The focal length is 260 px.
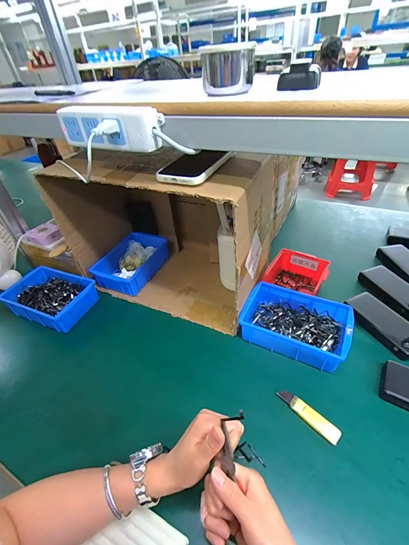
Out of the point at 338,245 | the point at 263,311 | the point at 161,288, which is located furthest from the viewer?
the point at 338,245

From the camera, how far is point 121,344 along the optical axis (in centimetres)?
60.3

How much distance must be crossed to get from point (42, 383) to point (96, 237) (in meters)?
0.366

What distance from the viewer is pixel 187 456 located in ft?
1.004

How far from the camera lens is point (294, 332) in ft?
1.741

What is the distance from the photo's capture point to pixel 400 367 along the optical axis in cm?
46.2

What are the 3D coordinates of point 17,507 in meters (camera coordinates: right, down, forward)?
(-0.232, 0.292, 0.324)

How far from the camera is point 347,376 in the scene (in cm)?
48.3

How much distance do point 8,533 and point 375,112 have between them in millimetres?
614

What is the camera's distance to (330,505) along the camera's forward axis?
13.84 inches

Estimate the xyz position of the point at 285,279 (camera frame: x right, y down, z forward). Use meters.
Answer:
(0.214, 0.020, 0.691)

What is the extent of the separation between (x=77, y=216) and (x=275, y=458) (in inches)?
25.17

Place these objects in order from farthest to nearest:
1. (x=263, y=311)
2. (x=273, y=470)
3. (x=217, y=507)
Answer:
1. (x=263, y=311)
2. (x=273, y=470)
3. (x=217, y=507)

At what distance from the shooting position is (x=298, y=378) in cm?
48.6

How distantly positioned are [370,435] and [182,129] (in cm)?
54.4

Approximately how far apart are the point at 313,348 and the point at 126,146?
45.9 cm

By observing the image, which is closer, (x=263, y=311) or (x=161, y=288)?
(x=263, y=311)

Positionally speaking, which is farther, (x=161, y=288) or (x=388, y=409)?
(x=161, y=288)

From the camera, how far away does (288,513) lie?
353mm

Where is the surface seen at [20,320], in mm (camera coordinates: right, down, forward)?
(-484, 126, 688)

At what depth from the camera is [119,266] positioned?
2.539 ft

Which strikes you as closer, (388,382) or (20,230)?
(388,382)

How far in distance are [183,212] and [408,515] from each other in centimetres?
68.4
